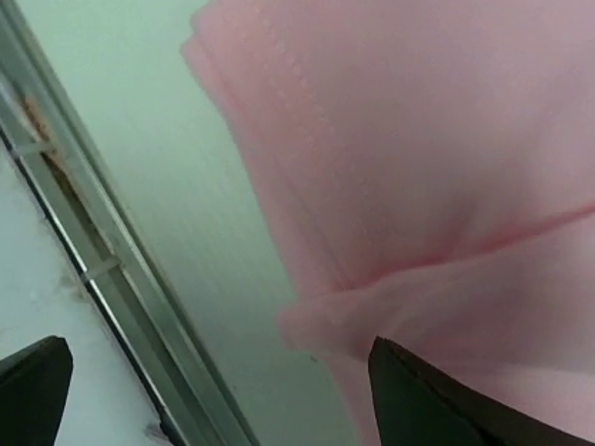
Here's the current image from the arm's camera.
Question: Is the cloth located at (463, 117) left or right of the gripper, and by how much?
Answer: Right 2.4in.

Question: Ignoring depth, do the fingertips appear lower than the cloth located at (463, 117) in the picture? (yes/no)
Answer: Yes.

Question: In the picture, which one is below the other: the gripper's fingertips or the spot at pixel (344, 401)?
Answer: The spot at pixel (344, 401).

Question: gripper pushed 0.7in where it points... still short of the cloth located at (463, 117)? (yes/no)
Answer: Yes.

